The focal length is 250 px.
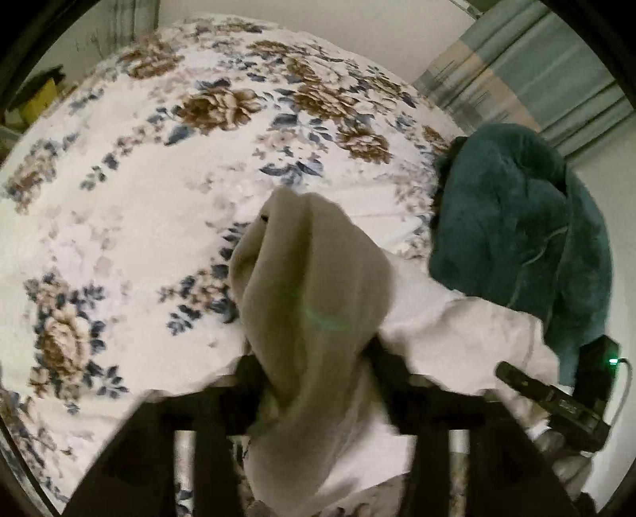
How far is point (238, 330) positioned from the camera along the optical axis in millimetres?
270

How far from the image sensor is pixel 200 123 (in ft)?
1.04

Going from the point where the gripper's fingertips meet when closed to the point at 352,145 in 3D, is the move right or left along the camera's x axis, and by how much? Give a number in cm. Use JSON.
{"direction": "right", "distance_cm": 6.8}

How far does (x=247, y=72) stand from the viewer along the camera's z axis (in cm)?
39.1

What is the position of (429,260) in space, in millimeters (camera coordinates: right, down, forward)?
(204, -15, 413)

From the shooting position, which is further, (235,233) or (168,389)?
(235,233)

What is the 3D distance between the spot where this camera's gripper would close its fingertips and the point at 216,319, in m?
0.18

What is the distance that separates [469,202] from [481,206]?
2.7cm

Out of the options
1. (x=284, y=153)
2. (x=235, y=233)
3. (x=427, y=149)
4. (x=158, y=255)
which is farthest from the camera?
(x=427, y=149)

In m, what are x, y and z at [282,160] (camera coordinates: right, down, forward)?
(-0.056, -0.174, 0.359)

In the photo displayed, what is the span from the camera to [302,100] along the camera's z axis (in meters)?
0.42

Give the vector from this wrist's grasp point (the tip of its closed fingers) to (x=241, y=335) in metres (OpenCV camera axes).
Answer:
(-0.091, 0.045, 0.139)

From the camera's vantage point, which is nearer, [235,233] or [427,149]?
[235,233]

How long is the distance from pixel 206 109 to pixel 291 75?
23.9 cm

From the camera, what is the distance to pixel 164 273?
9.82 inches

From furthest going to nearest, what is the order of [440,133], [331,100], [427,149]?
[440,133] > [427,149] > [331,100]

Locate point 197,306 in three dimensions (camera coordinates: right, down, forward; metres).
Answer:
(-0.142, 0.044, 0.257)

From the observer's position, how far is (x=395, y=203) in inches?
16.54

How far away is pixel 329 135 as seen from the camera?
0.41 meters

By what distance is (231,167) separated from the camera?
0.32m

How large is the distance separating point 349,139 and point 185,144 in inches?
11.93

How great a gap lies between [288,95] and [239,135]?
0.17m

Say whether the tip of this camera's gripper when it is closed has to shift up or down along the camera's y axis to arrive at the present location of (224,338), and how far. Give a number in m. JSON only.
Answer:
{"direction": "down", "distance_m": 0.046}

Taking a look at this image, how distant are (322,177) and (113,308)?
36.1 centimetres

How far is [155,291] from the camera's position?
9.43 inches

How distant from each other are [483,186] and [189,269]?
540 millimetres

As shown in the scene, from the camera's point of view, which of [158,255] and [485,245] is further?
[485,245]
